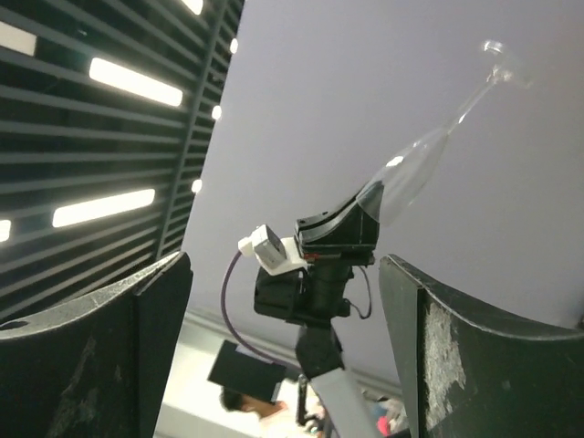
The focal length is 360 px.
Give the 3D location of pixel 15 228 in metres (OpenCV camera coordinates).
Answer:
(-1.554, 0.067, 1.949)

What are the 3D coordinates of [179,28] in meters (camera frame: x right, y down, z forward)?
(-0.875, -1.373, 2.601)

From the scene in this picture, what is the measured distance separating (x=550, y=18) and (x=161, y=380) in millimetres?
842

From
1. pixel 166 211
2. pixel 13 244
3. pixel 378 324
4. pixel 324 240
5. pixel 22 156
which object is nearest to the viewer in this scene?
pixel 324 240

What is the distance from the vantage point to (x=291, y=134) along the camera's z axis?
77.0 centimetres

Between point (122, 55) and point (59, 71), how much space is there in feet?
1.731

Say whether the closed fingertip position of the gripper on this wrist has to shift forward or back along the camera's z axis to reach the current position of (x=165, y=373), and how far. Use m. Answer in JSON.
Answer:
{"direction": "back", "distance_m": 0.027}

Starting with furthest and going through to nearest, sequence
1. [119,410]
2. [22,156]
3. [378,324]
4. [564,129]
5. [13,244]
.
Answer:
[13,244]
[22,156]
[378,324]
[564,129]
[119,410]

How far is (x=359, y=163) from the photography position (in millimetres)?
761

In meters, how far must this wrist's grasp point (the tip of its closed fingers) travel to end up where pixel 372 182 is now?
0.303

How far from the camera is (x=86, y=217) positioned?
2.476 metres

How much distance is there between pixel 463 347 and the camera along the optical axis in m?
0.073

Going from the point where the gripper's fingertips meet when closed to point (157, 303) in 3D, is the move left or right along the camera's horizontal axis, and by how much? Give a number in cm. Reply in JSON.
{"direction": "left", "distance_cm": 4.3}

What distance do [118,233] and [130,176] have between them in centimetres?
46.9

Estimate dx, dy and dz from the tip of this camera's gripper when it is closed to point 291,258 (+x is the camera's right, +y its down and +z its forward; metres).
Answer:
(-0.006, 0.038, 0.319)

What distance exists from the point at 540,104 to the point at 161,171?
303.0cm

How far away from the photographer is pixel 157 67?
8.681 ft

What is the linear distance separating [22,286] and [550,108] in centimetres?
267.8

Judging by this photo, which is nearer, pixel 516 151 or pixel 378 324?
pixel 516 151

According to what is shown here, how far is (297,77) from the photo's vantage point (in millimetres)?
740

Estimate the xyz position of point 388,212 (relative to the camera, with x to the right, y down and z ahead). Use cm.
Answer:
(10.6, -0.5, 42.6)

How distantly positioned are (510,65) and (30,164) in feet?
7.165

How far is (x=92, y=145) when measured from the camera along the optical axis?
2291mm

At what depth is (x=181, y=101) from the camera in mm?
3033

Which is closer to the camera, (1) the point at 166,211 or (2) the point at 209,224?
(2) the point at 209,224

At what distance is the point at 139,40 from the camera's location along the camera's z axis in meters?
2.397

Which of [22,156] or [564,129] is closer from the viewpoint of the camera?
[564,129]
